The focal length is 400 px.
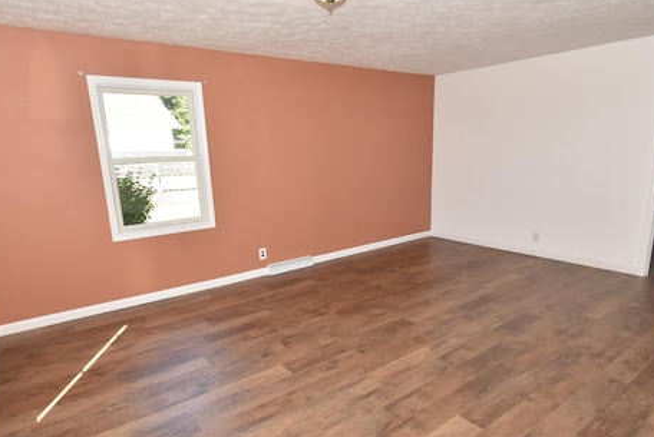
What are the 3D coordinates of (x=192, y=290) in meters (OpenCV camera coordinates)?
(-1.40, 0.76, 4.13)

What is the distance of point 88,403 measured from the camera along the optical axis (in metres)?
2.34

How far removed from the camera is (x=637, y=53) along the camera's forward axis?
4.07 meters

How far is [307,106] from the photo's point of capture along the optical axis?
472cm

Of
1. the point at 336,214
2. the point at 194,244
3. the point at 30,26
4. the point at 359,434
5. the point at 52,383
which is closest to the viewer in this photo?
the point at 359,434

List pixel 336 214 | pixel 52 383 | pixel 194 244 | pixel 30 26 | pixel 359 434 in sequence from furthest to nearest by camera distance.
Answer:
1. pixel 336 214
2. pixel 194 244
3. pixel 30 26
4. pixel 52 383
5. pixel 359 434

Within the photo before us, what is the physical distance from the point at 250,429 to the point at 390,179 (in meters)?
4.19

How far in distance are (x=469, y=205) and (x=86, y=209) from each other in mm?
4762

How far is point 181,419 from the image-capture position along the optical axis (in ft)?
7.14

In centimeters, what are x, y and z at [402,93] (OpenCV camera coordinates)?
(104, -170, 560)

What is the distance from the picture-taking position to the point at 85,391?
245 cm

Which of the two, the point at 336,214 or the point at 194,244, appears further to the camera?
the point at 336,214

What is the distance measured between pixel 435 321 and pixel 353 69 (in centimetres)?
329

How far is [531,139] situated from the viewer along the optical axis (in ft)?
16.4

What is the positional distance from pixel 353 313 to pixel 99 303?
2.33 meters

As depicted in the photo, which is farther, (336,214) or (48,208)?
(336,214)

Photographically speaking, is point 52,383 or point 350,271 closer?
point 52,383

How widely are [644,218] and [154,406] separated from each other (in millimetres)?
4863

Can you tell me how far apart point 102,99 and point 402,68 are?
350 cm

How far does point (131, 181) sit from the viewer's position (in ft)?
12.5

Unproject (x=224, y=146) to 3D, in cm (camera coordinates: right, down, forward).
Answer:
(-105, -73, 416)

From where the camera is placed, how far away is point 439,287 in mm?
4072

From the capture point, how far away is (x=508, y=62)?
16.5ft
